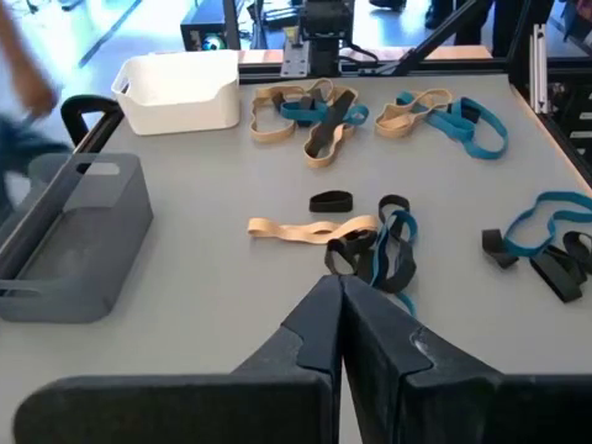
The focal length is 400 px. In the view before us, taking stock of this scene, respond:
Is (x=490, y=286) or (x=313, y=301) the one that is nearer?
(x=313, y=301)

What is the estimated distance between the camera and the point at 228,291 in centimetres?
42.7

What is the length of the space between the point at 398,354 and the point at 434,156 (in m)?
0.56

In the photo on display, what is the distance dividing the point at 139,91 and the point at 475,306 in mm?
643

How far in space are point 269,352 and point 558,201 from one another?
55.2 centimetres

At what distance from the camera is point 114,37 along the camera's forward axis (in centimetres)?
328.7

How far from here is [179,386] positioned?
3.5 centimetres

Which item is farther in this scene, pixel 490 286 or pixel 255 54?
pixel 255 54

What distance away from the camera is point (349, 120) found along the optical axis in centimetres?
62.0

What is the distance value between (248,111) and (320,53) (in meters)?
0.18

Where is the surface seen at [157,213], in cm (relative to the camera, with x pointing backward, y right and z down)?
(-52.2, -18.0, -1.0)

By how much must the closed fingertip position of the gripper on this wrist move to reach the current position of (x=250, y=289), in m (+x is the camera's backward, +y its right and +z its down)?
(-0.319, -0.060, 0.052)

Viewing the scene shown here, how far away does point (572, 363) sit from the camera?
0.35 metres

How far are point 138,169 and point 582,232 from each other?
525 mm

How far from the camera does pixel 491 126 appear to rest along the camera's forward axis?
631 millimetres

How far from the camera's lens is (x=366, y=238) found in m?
0.45

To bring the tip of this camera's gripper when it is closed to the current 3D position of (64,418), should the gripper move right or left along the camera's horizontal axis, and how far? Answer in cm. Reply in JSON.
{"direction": "left", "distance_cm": 3.3}

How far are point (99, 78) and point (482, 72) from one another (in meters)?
2.74

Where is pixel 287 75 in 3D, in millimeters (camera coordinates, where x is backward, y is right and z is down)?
(-767, -15, -280)

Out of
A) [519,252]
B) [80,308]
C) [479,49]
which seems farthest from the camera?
[479,49]

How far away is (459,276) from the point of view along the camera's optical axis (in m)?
0.42

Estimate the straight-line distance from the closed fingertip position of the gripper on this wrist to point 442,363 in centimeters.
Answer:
5.0

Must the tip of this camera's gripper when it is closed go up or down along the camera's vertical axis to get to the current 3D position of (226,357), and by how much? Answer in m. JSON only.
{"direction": "down", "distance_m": 0.106}

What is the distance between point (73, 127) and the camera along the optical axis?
708mm

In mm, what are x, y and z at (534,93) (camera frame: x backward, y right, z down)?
(-656, 398, -215)

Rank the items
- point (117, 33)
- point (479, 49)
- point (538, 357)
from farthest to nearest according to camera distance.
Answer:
point (117, 33) > point (479, 49) > point (538, 357)

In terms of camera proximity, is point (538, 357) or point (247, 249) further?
point (247, 249)
